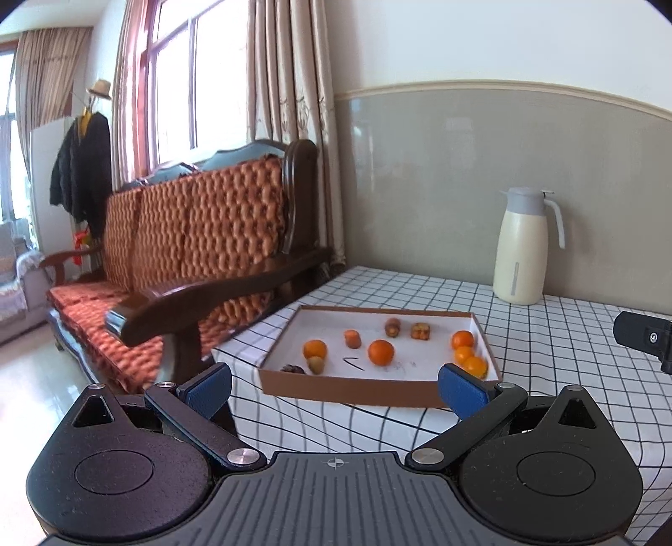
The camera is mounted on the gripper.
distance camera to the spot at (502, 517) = 0.039 m
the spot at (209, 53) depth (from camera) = 1.179 m
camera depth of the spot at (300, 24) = 0.740 m
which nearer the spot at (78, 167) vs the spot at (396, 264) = The spot at (396, 264)
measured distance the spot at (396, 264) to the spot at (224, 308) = 0.573 m
